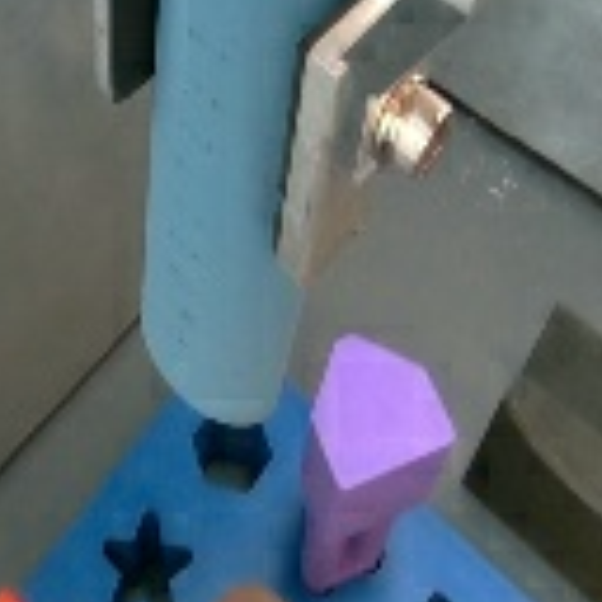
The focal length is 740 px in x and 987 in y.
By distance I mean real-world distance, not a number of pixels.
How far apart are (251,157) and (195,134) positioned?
1.2 cm

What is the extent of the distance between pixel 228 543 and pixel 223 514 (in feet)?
0.040

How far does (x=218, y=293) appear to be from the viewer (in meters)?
0.165

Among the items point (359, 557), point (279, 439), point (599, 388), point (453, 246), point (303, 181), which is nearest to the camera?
point (303, 181)

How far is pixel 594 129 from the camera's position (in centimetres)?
59.3

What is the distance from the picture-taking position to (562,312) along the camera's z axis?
0.499 m

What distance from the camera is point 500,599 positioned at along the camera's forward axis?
0.388 m

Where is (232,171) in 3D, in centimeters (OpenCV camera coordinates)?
(-1.4, -1.9, 14.6)

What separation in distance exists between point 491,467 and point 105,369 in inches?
9.44

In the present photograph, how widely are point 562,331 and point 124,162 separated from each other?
293 millimetres

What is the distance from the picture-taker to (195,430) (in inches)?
16.01

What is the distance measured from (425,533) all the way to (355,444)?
0.118 m

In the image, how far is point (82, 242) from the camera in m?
0.459

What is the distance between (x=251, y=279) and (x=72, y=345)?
324mm

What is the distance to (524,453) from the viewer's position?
424 millimetres

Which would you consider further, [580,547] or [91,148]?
[91,148]

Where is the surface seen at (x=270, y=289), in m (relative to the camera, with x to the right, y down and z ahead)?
(-0.007, -0.002, 0.166)

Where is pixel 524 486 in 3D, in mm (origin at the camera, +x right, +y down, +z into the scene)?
(122, 78, 437)

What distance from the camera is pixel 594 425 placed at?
0.497m

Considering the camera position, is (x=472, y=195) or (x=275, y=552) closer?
(x=275, y=552)

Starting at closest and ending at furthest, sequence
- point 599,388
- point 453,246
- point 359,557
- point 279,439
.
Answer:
1. point 359,557
2. point 279,439
3. point 599,388
4. point 453,246

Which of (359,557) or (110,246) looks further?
(110,246)

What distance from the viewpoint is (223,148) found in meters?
0.143
